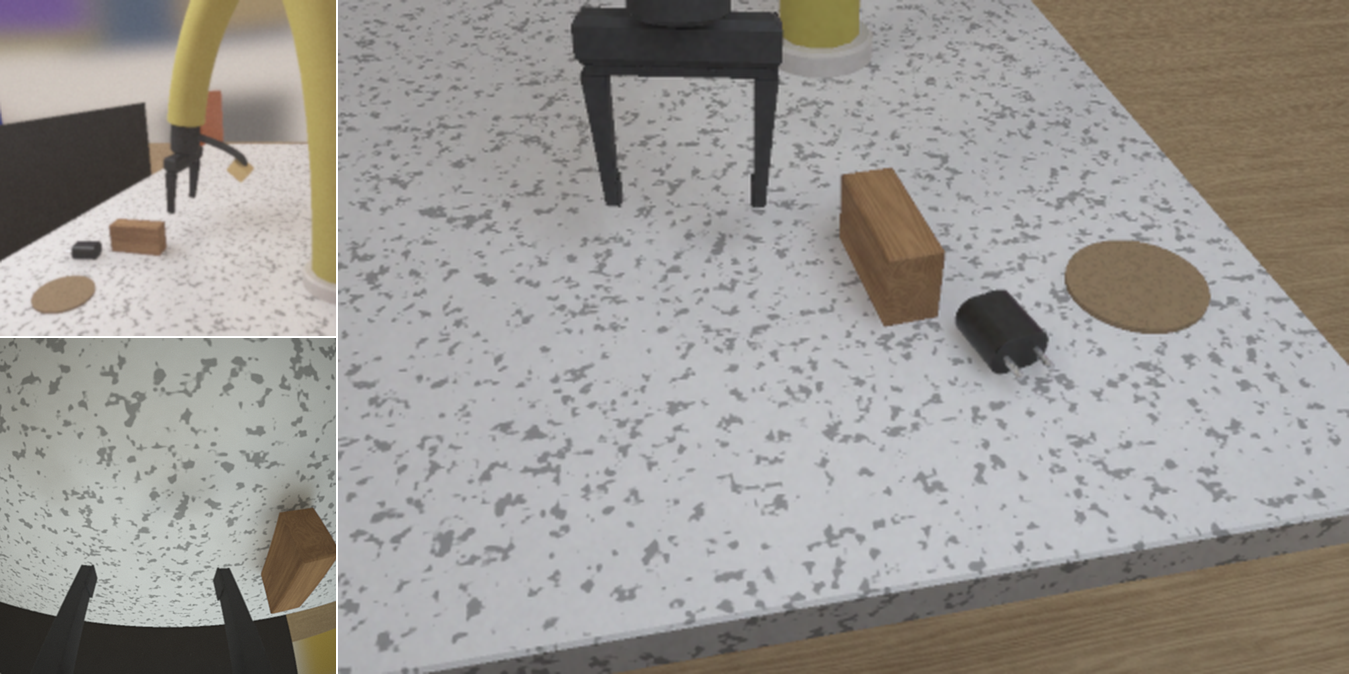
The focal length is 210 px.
Distance (point (168, 524), the block at (296, 558)): 9.7 centimetres.
the block at (296, 558) camera depth: 11.8 centimetres.
point (54, 529) depth from viewpoint: 16.4 centimetres.
